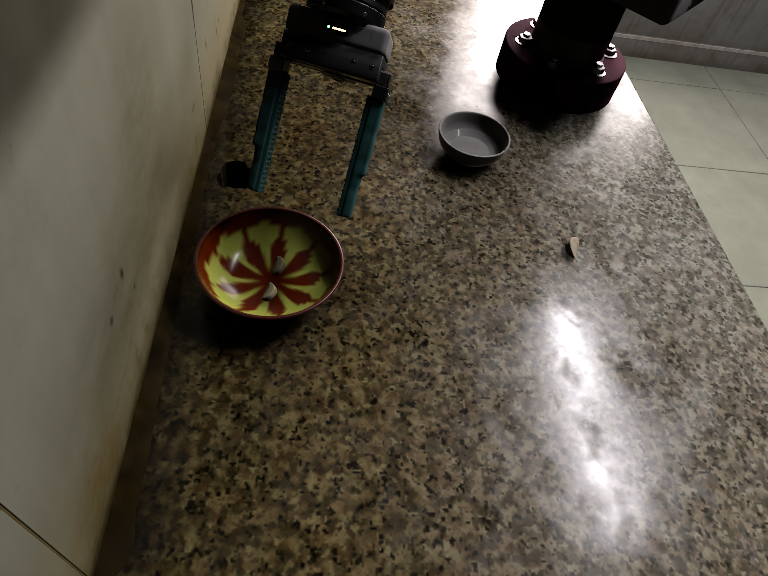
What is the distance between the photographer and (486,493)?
427 millimetres

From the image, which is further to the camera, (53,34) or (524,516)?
(524,516)

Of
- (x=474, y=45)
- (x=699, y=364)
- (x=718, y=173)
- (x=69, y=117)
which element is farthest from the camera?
(x=718, y=173)

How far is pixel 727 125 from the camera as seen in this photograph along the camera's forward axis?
8.115 feet

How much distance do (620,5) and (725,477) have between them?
0.547 meters

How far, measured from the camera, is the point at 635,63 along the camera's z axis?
2698 millimetres

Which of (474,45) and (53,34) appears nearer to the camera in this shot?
(53,34)

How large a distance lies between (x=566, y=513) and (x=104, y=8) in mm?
449

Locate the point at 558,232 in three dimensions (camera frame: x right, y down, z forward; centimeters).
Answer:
(18.9, -6.0, 61.7)

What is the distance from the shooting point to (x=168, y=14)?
0.444 meters

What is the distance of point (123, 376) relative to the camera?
390mm

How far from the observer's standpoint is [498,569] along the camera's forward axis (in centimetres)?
39.6

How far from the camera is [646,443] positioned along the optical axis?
18.64 inches

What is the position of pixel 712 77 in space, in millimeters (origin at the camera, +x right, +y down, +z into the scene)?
(1573, -1008, 2726)

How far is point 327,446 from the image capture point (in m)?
0.432

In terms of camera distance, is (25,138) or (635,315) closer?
(25,138)

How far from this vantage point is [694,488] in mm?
455

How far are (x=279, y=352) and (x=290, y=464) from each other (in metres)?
0.096

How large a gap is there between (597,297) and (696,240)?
17.1 cm

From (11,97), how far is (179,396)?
26.7 centimetres

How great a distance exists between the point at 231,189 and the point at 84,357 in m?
0.301

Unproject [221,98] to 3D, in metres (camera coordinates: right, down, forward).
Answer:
(-0.192, -0.224, 0.672)

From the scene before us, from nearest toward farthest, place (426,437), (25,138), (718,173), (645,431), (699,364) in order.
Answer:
1. (25,138)
2. (426,437)
3. (645,431)
4. (699,364)
5. (718,173)
